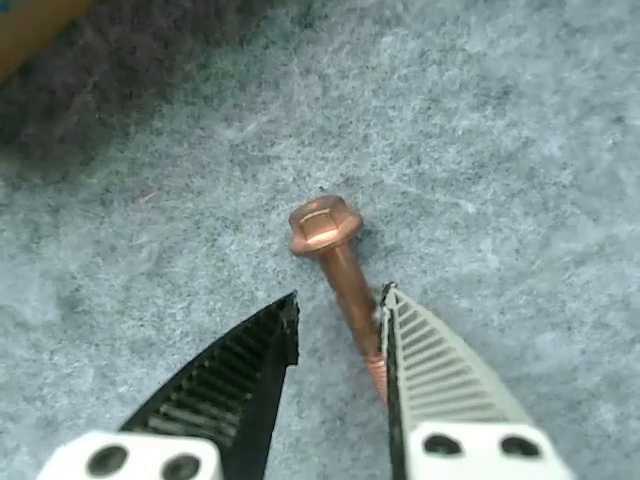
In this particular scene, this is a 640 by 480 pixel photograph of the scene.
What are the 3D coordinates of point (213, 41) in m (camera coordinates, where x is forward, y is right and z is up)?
(0.118, -0.028, 0.051)

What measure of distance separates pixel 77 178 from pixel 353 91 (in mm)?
80

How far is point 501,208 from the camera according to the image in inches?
4.95

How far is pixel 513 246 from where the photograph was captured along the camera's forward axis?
0.128 m

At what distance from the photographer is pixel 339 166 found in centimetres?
12.5

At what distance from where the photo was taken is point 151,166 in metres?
0.126

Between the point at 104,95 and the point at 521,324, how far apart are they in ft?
0.440

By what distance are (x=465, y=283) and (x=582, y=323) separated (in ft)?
0.121

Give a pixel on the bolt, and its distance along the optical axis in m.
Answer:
(335, 264), 0.122 m

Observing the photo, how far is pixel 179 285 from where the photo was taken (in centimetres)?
13.4

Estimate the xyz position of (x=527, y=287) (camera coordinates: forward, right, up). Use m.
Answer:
(0.131, 0.060, -0.014)

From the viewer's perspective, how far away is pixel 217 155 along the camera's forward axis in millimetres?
125

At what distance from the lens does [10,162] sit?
0.126 meters

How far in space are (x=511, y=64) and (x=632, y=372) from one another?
0.324 feet

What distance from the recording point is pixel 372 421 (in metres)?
0.143
